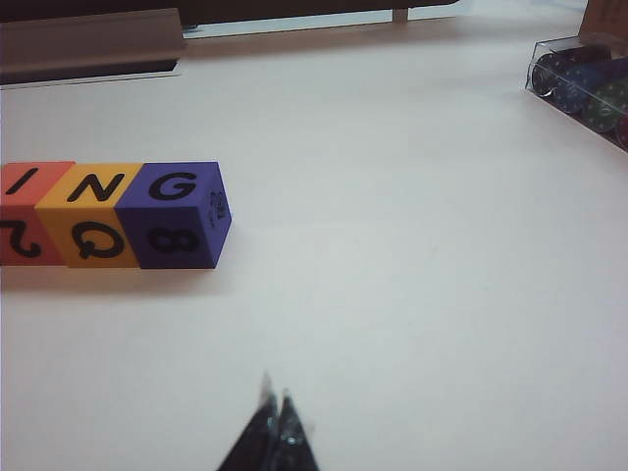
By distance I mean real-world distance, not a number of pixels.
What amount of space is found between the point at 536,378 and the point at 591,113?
0.294m

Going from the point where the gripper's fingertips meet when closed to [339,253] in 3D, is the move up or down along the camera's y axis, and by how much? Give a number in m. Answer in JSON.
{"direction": "up", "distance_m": 0.024}

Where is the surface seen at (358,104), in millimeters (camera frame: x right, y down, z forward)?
(42, -139, 479)

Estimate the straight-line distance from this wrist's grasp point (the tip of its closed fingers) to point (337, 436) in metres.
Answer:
0.125

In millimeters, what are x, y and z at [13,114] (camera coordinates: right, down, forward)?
(-355, -139, 518)

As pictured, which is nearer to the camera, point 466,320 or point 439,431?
point 439,431

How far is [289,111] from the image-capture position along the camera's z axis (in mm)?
476

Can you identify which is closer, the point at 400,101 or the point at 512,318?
the point at 512,318

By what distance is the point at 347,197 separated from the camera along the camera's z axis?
0.351 meters

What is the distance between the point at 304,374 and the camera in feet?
0.761

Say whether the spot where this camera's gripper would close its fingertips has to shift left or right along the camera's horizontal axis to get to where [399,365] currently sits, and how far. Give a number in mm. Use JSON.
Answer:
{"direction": "right", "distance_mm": 51}

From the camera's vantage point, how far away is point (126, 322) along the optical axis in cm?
26.6

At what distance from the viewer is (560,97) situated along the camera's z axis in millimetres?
441

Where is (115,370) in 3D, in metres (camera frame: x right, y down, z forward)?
(-0.110, 0.073, 0.241)

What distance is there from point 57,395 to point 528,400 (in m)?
0.236

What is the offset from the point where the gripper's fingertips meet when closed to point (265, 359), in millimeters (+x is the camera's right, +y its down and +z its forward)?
(-20, 30, 145)

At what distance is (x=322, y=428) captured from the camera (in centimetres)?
21.0

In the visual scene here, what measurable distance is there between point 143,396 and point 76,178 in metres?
0.155

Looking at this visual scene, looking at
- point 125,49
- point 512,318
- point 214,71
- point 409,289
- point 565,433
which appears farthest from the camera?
point 125,49

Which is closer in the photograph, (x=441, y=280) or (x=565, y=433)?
(x=565, y=433)

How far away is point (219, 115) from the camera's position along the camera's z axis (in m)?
0.481

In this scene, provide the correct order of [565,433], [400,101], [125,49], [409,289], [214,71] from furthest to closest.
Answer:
[125,49]
[214,71]
[400,101]
[409,289]
[565,433]

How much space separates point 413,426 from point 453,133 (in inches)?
11.40

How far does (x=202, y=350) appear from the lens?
247mm

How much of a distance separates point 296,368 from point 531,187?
233mm

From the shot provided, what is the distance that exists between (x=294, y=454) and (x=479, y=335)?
0.192 m

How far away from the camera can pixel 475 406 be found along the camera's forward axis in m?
0.213
